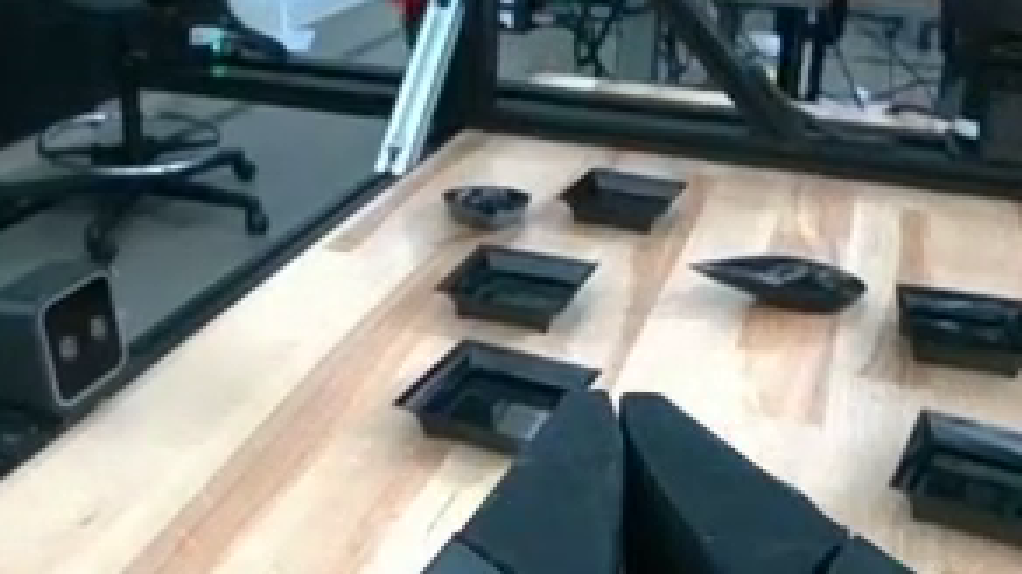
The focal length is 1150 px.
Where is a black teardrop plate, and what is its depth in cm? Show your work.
Position in the image: (806, 285)
Endpoints: (698, 264), (863, 297)
Apparent size = sqrt((863 - 698)^2 + (297 - 264)^2) = 168 px
Real size ≈ 8.3 cm
Depth = focal length * real size / apparent size = 1150 * 8.3 / 168 = 56.8 cm
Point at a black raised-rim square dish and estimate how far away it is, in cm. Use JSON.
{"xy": [488, 393], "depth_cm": 45.2}
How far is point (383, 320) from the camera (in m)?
0.530
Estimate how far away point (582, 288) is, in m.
0.570
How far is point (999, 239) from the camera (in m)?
0.663
